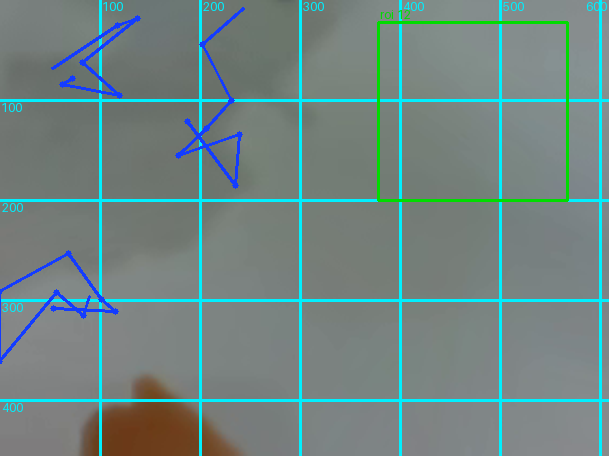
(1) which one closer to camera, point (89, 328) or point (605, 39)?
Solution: point (89, 328)
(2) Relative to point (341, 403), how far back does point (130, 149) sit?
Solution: roughly 2.4 inches
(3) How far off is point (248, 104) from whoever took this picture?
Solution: roughly 18.5 inches
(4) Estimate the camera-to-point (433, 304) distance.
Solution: roughly 16.3 inches
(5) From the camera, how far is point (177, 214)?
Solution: roughly 16.5 inches
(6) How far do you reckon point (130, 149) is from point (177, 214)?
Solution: roughly 1.3 inches
